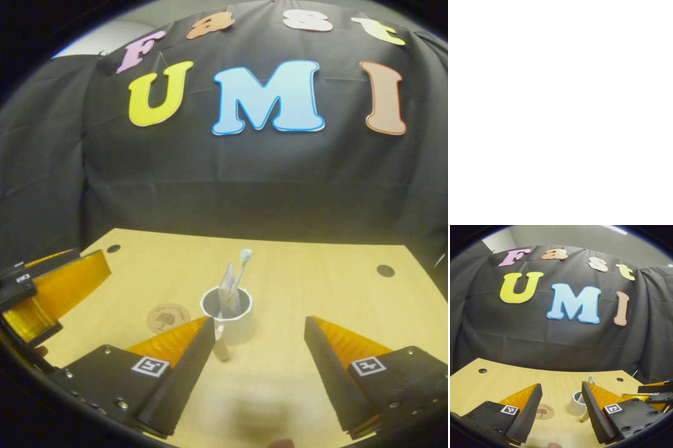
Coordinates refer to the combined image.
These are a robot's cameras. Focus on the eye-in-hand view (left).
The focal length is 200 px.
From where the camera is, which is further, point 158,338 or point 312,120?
point 312,120

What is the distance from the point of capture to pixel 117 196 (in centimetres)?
83.4

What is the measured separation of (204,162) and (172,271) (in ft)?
1.287

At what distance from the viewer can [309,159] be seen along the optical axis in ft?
1.615

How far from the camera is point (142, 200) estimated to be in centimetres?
78.4

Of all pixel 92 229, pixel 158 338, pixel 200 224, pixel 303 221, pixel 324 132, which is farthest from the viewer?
pixel 92 229

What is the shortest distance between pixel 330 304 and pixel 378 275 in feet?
0.532

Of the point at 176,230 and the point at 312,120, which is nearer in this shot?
the point at 312,120

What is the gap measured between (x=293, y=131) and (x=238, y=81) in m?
0.267

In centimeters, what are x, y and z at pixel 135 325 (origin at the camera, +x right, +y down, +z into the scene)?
(-18.1, 21.5, 30.9)

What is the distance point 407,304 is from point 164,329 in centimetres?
47.5

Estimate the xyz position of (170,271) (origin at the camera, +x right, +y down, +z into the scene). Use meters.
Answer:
(-0.137, 0.130, 0.473)

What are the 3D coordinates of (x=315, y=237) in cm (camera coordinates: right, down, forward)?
(28.6, 4.8, 57.7)

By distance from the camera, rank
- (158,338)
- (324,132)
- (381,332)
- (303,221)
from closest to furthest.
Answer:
(158,338) → (381,332) → (324,132) → (303,221)

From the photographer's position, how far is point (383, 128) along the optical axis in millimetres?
354

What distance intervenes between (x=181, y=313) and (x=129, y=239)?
0.423m

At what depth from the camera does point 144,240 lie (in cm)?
63.5

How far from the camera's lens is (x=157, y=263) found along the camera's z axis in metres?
0.510

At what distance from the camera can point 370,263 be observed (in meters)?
0.384

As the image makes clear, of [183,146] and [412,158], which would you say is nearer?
[412,158]

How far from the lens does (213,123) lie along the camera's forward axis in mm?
558

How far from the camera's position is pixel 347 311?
276mm

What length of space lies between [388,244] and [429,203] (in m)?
0.223
